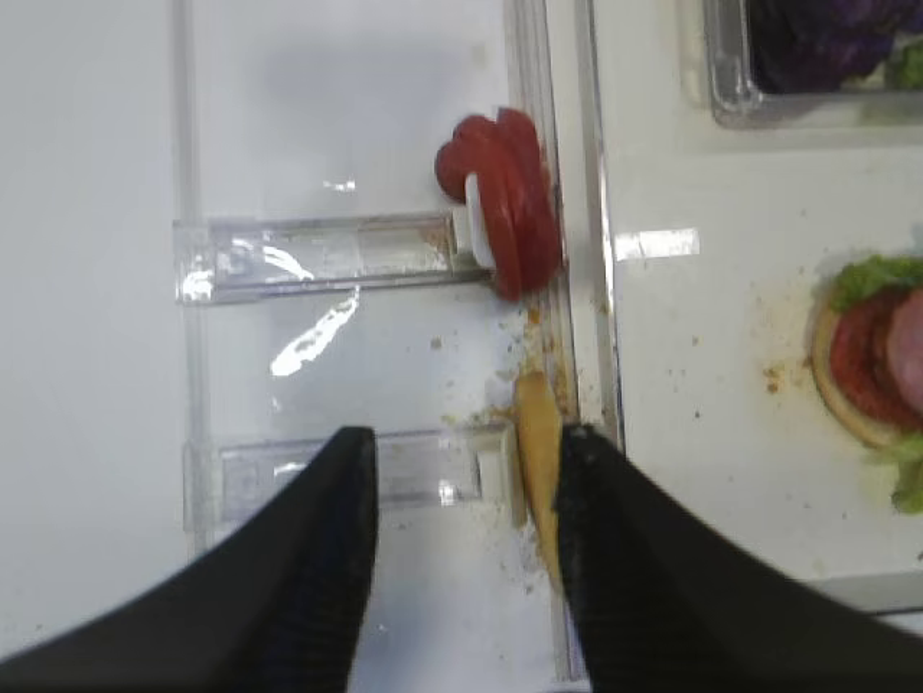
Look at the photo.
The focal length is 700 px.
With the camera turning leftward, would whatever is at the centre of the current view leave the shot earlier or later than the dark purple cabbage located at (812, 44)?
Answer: Later
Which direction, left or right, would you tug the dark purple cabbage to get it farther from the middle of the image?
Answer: Right
